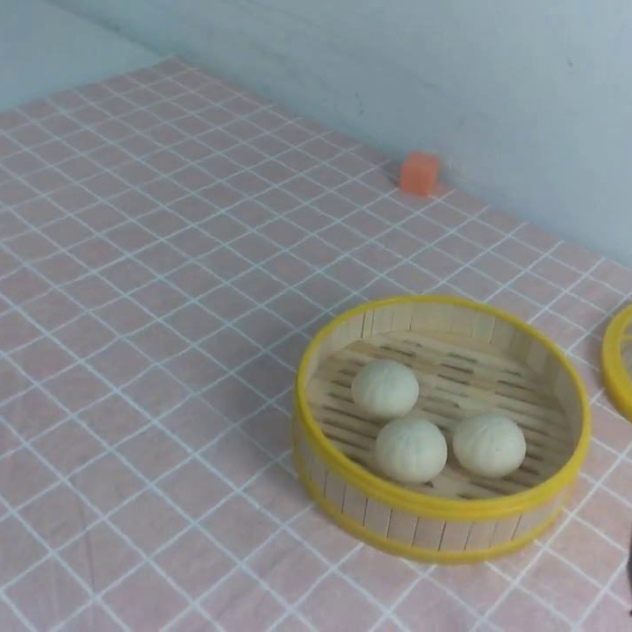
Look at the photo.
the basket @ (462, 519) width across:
0.21 m.
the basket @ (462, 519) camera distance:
0.53 m.
